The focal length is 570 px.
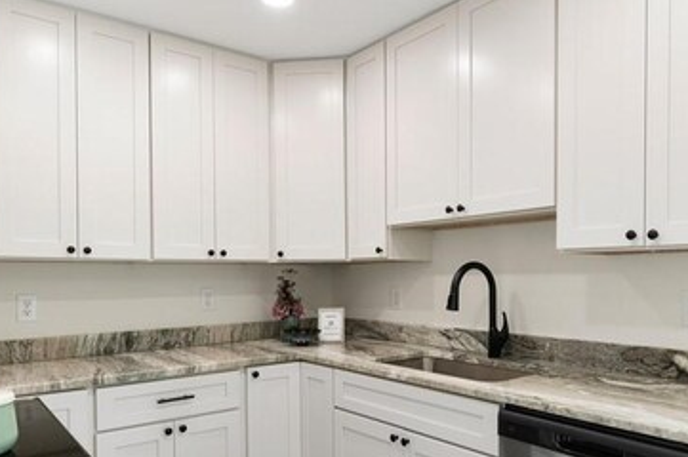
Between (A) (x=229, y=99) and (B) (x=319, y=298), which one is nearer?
(A) (x=229, y=99)

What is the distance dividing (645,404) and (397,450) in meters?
0.98

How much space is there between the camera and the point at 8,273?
262 cm

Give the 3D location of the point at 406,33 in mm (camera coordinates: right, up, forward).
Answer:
(299, 900, 2701)

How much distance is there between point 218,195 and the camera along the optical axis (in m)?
2.93

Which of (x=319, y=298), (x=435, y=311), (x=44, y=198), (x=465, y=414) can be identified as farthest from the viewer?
(x=319, y=298)

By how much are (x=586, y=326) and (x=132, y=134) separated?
2.15 m

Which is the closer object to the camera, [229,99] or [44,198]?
[44,198]

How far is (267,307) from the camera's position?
3351 millimetres

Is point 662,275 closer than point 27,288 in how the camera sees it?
Yes

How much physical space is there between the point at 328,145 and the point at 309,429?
1.46 metres

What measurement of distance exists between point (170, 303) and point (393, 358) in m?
1.27

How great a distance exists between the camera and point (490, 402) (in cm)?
178

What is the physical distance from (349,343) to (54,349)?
4.69 feet

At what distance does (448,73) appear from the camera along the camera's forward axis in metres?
2.47

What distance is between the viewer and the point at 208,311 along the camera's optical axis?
10.4 feet

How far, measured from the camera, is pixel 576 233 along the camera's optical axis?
1.93m

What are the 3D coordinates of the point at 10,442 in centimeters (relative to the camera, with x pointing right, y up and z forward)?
(-73, -47, 125)

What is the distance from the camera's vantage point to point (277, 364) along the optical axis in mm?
2672

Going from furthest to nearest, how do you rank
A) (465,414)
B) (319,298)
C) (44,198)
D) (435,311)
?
(319,298)
(435,311)
(44,198)
(465,414)

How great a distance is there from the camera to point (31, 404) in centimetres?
182

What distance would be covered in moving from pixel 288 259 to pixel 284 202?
0.31 meters

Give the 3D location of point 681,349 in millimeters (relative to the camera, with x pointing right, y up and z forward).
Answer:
(1166, -419, 1877)
